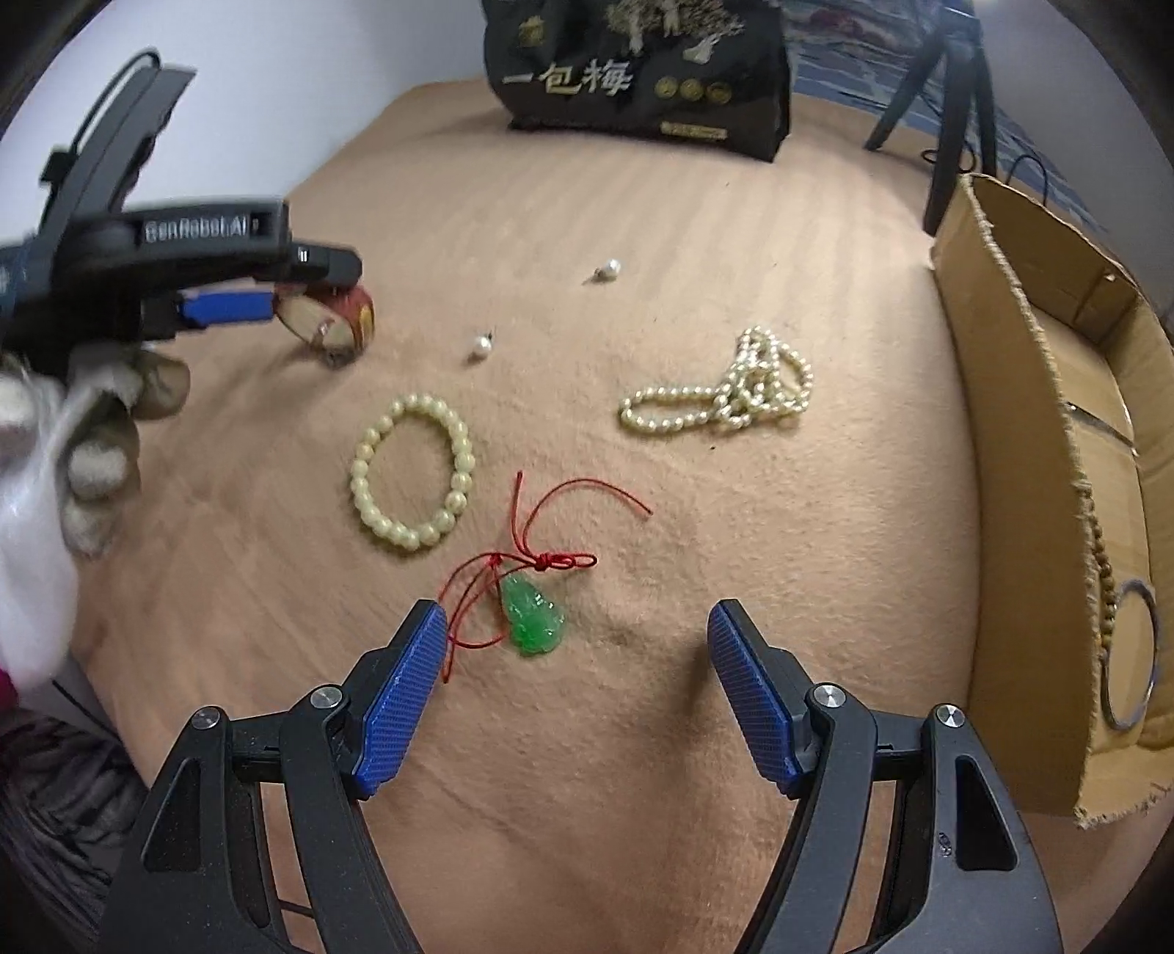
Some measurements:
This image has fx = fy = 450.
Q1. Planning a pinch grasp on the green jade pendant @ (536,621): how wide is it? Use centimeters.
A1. Around 1.6 centimeters.

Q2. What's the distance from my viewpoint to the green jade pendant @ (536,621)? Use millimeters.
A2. Around 133 millimeters.

